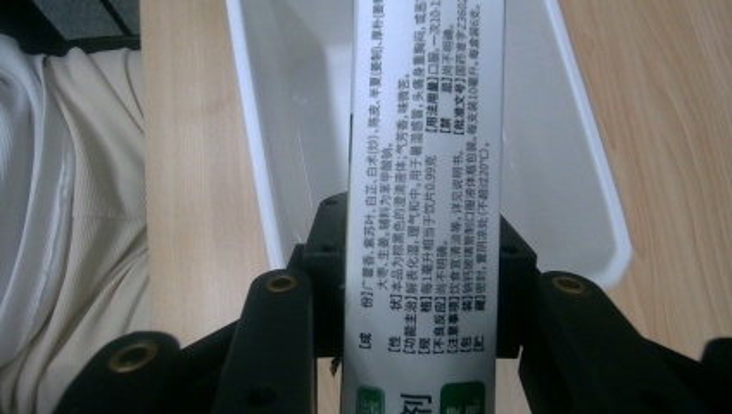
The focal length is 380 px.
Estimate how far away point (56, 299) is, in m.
0.322
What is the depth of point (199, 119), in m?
0.326
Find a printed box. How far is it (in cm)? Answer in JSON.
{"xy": [423, 130], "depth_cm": 7.2}
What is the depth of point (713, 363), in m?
0.060
